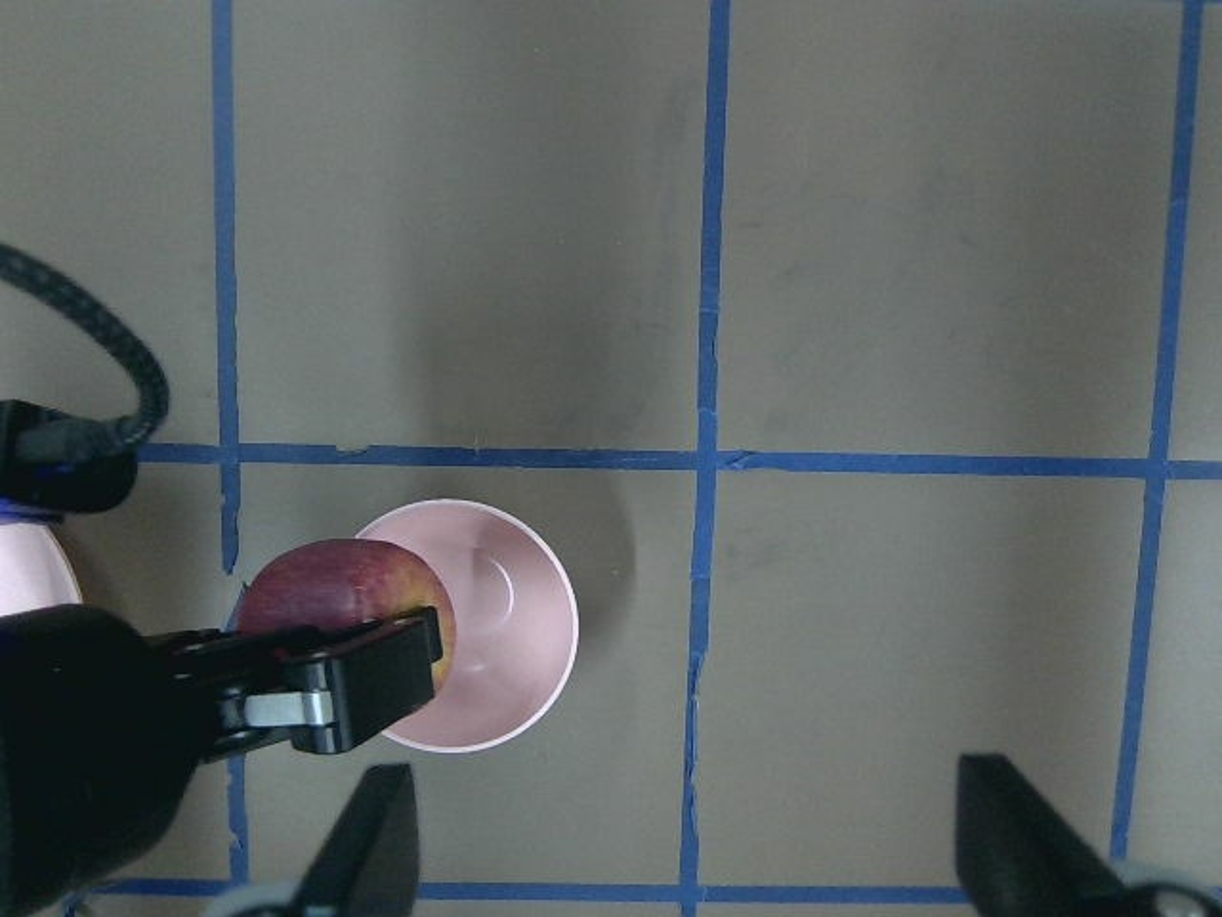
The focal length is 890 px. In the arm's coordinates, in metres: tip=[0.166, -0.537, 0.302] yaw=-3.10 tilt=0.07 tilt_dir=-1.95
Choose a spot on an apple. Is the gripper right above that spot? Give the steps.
Apple: pixel (333, 583)
Spot straight below the gripper: (628, 547)
Error right in the image ≈ -0.113 m
Error up in the image ≈ 0.007 m, after correcting for the viewing angle (in raw pixels, the point is below the landing spot)
Image right, in the arm's axes = (cos(yaw), sin(yaw)) = (cos(-3.10), sin(-3.10)) = (-0.999, -0.042)
Image up, in the arm's axes = (-sin(yaw), cos(yaw)) = (0.042, -0.999)
Move = error right × image right + error up × image up = -0.113 × (-0.999, -0.042) + 0.007 × (0.042, -0.999) = (0.113, -0.002) m
New position = tip + move = (0.166, -0.537) + (0.113, -0.002) = (0.279, -0.539) m
Length of the move = √(0.113² + (-0.002)²) = 0.113 m
Lined up (within 0.02 m)? 0.113 ≥ 0.02, so no
